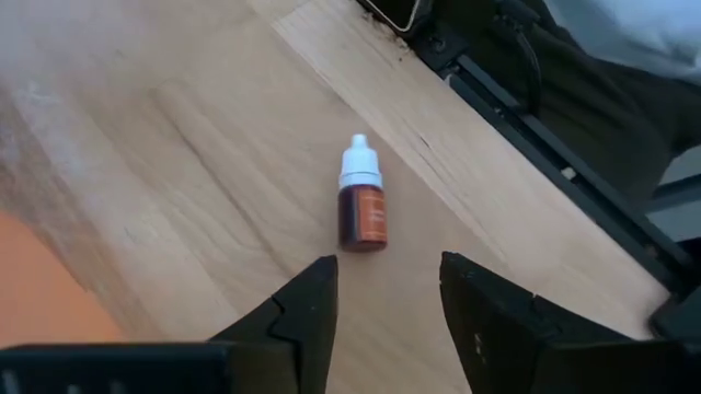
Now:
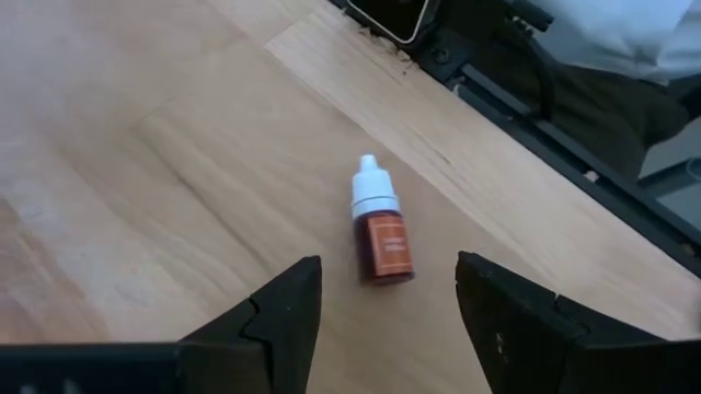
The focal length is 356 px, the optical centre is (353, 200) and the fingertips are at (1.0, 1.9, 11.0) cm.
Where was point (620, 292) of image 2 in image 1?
[574, 284]
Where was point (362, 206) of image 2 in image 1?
[350, 178]
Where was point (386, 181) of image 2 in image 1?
[373, 159]
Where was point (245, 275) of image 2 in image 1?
[232, 229]
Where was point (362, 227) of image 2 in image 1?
[346, 196]
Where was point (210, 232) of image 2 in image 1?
[207, 190]
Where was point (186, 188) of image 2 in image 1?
[190, 150]
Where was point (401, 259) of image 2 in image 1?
[378, 229]
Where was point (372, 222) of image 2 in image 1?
[357, 194]
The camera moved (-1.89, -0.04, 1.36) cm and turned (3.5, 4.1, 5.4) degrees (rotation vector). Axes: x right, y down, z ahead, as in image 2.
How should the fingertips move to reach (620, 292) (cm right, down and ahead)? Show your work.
Same point in image 1: (574, 284)
Lens distortion: small
Corrected for the turn = (574, 284) rotated by (-3.5, -4.1, -5.4) degrees = (551, 284)
Shift in x = 551 - 620 = -69 px
Pixels from centre = 551 - 353 = 198 px
Depth = (focal length * move right - pixels from centre * move ahead) / shift = (356 * (-1.89) - 198 * 1.36) / (-69) = (-672.84 - 269.28) / (-69) = -942.12 / (-69) = 13.7 cm
Right of the camera = (x - centre x) * depth / focal length = (620 - 353) * 13.7 / 356 = 10.3 cm
Down from the camera = (y - centre y) * depth / focal length = (292 - 200) * 13.7 / 356 = 3.5 cm
From the fingertips = (right, down, depth) - fingertips = (10.3, 3.5, 13.7) - (1.0, 1.9, 11.0) = (9.3, 1.6, 2.7) cm
Would closing now pinch that exact spot? no
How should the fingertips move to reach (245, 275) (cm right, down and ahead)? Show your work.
Same point in image 1: (232, 229)
Lens distortion: small
Corrected for the turn = (232, 229) rotated by (-3.5, -4.1, -5.4) degrees = (206, 265)
Shift in x = 206 - 245 = -39 px
Pixels from centre = 206 - 353 = -147 px
Depth = (focal length * move right - pixels from centre * move ahead) / shift = (356 * (-1.89) - (-147) * 1.36) / (-39) = (-672.84 - (-199.92)) / (-39) = -472.92 / (-39) = 12.1 cm
Right of the camera = (x - centre x) * depth / focal length = (245 - 353) * 12.1 / 356 = -3.7 cm
Down from the camera = (y - centre y) * depth / focal length = (275 - 200) * 12.1 / 356 = 2.5 cm
From the fingertips = (right, down, depth) - fingertips = (-3.7, 2.5, 12.1) - (1.0, 1.9, 11.0) = (-4.7, 0.6, 1.1) cm
Would closing now pinch that exact spot? maybe
